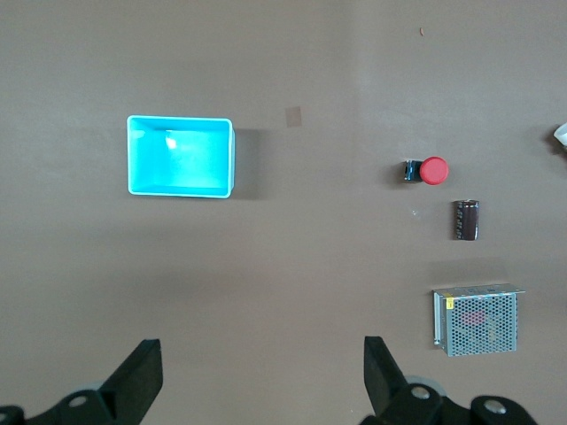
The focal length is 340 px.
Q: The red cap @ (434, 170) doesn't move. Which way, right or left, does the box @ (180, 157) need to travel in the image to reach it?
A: right
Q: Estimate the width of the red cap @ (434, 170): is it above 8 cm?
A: No
